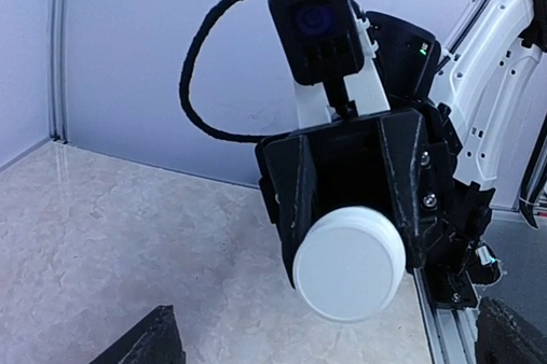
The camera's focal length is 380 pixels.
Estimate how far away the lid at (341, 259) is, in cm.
10.1
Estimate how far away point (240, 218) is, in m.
0.561
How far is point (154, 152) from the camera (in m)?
0.732
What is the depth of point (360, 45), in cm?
17.4
